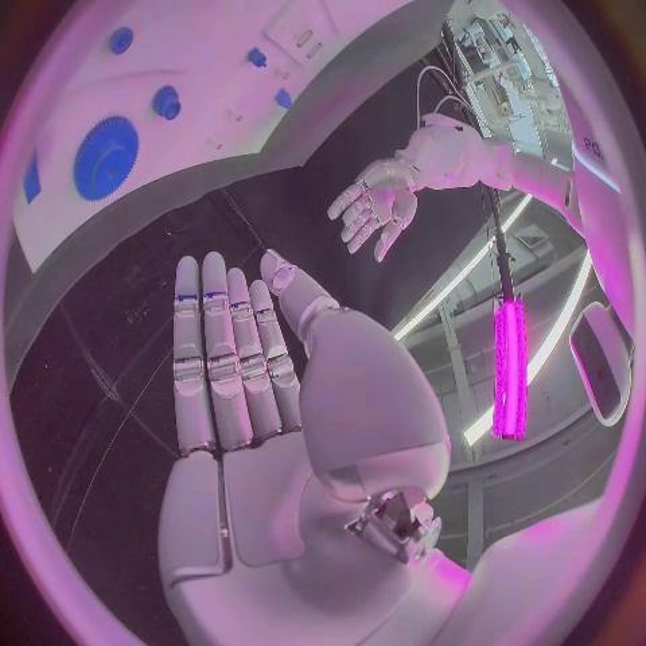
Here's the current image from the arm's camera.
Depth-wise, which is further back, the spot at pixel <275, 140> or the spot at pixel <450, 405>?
the spot at pixel <450, 405>
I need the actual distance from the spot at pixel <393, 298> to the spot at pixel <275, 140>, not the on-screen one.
roughly 1.073 meters
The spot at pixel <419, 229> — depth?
roughly 1.015 meters
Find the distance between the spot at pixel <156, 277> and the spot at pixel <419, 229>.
roughly 1.417 meters
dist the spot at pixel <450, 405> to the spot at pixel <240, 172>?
roughly 3.042 meters
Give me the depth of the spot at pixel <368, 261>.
roughly 1.072 meters
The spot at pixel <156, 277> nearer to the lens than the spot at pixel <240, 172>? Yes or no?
no
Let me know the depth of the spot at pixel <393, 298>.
roughly 1.175 meters
